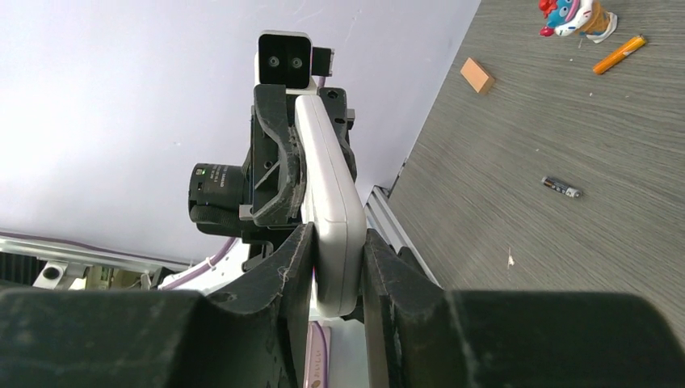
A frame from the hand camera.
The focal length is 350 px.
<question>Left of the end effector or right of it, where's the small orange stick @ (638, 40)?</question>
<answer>Relative to the gripper, the small orange stick @ (638, 40) is on the right.</answer>
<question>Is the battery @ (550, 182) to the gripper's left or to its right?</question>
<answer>Measured against the claw, the battery @ (550, 182) lies right.</answer>
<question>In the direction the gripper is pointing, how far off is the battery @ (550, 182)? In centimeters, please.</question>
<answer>Measured along the approach axis, the fingertips are short of the battery @ (550, 182) by 15.4 cm.</answer>
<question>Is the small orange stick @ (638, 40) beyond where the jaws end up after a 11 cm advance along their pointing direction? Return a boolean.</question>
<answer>true</answer>
